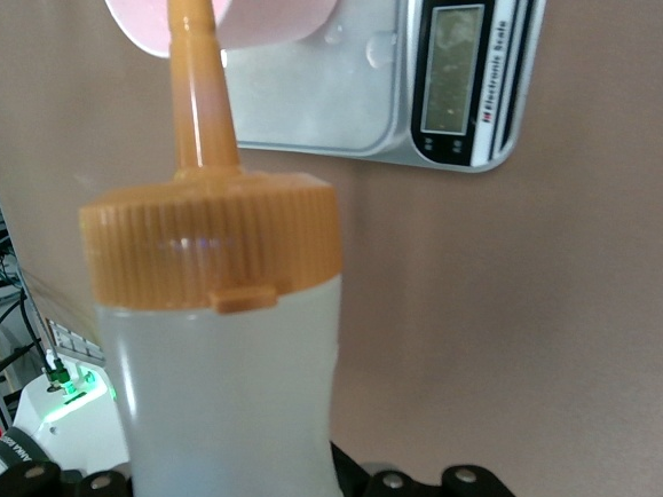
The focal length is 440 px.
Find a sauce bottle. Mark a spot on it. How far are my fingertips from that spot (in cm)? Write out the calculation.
Where the fingertips would meet: at (270, 438), depth ≈ 16.4 cm
Sauce bottle: at (223, 378), depth ≈ 7.9 cm
Forward = object depth − fingertip depth = 7.9 − 16.4 = -8.5 cm
Right of the fingertips ≈ -0.3 cm
Down from the fingertips ≈ -4.2 cm
Straight-line distance = √(forward² + right² + down²) = √((-8.5)² + (-0.3)² + (-4.2)²) = 9.5 cm
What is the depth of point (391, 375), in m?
0.32
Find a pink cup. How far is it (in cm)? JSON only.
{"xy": [275, 21], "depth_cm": 17.8}
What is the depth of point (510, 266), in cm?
24.3
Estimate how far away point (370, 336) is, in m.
0.32
